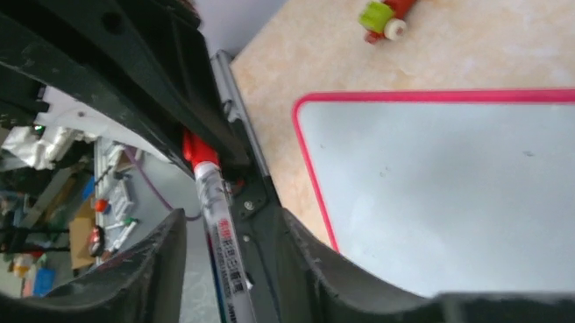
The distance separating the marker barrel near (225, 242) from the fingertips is 1 in.
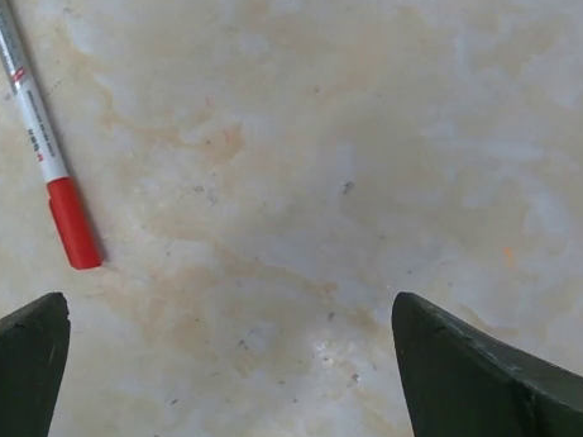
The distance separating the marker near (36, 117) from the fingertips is 6 in.
